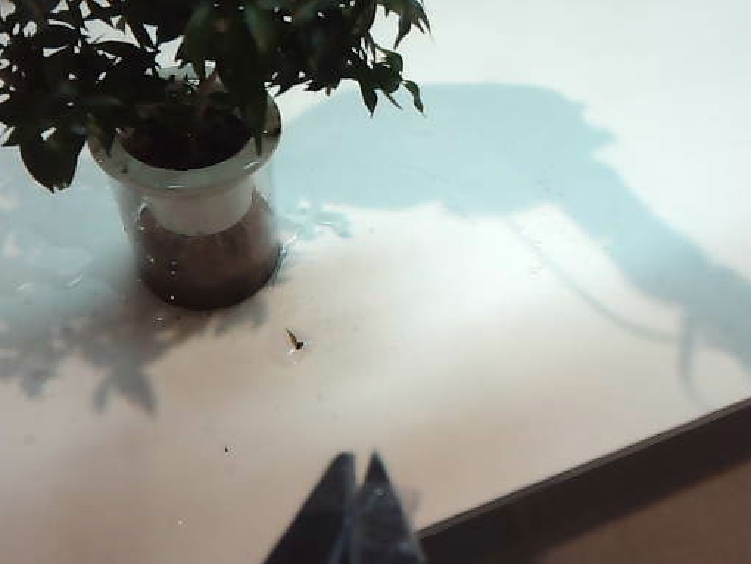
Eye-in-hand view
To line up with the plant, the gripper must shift left.
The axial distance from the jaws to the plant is 25.1 cm.
